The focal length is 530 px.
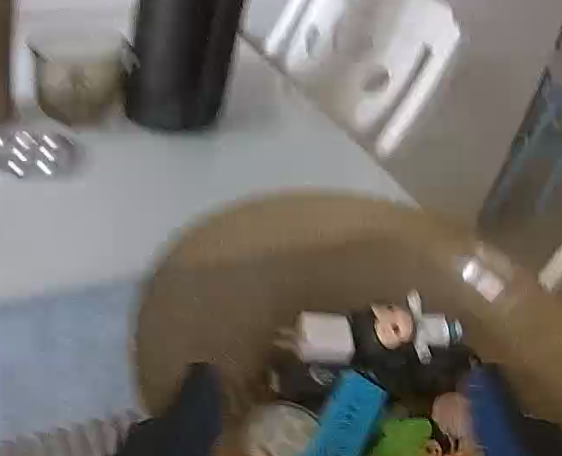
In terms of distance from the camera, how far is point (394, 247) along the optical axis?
0.357 meters

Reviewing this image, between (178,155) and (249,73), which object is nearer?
(178,155)

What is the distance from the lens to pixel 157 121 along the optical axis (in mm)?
520

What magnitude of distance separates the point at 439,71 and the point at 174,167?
0.362 m

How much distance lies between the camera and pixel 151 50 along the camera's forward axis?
479 mm

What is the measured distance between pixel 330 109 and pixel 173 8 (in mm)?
374

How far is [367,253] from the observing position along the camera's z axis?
359 millimetres

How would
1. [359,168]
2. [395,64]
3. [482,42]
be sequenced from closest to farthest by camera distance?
1. [359,168]
2. [395,64]
3. [482,42]

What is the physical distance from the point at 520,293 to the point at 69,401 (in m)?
0.289

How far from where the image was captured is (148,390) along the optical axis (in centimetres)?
21.2

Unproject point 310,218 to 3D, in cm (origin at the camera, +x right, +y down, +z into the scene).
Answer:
(1.9, -0.7, 35.0)

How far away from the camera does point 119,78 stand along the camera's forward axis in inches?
19.36

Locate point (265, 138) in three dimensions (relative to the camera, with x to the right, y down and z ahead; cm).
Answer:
(-1.8, -9.8, 57.0)

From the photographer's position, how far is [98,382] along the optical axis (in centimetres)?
28.2

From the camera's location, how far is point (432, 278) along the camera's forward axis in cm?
34.8

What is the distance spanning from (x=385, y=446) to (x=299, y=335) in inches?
3.54

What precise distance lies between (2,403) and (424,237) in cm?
28.9

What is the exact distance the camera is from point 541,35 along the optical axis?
1373 mm

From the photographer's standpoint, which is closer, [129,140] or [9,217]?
[9,217]

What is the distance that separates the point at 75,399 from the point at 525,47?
4.998ft

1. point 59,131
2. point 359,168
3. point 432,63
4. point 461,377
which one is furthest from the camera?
point 432,63

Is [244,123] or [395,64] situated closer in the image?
[244,123]

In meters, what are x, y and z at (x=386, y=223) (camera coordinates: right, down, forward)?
(0.073, -0.003, 0.358)
